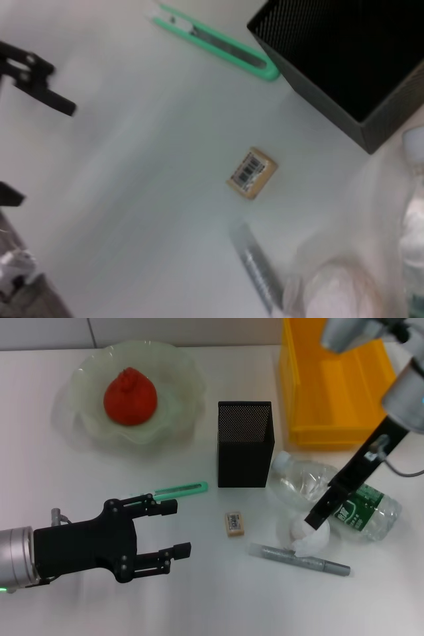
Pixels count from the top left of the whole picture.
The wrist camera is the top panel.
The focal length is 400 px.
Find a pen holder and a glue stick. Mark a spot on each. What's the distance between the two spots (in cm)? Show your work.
Pen holder: at (345, 53), depth ≈ 27.2 cm
Glue stick: at (258, 272), depth ≈ 27.8 cm
Offset across the image ≈ 15.9 cm
Depth offset = 27.8 - 27.2 = 0.6 cm
Distance = √(offset across the image² + depth offset²) = √(15.9² + 0.6²) = 15.9 cm
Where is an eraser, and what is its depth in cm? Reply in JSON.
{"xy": [252, 174], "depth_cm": 28.0}
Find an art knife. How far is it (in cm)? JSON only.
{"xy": [215, 43], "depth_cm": 31.6}
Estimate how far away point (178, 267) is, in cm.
30.5
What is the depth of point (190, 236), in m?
0.305
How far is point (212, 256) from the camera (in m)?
0.295
